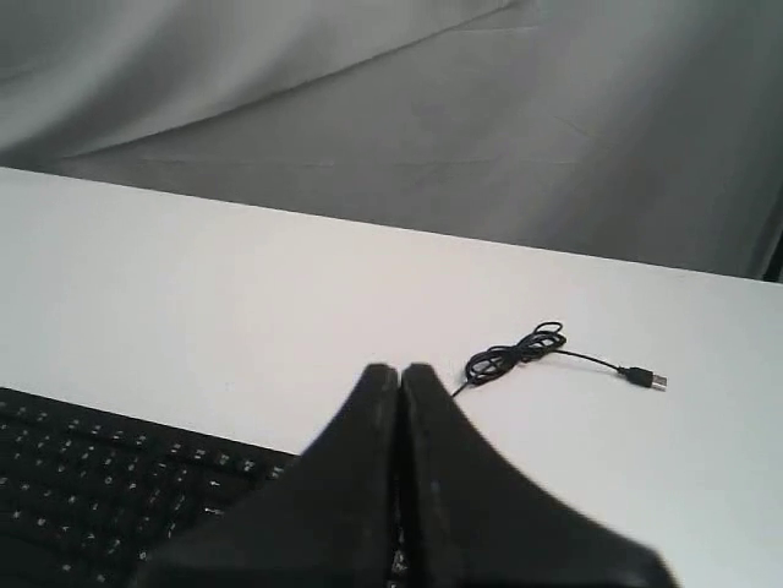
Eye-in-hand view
The keyboard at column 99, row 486: left or right of the hand?
Answer:
It's left for the keyboard.
How far does the hand have to reach forward to get level with the keyboard in cm?
Answer:
Around 23.8 centimetres forward.
wrist camera vertical offset from the gripper's centerline to the keyboard
I need it in cm.
Answer:
Offset is 21.0 centimetres down.
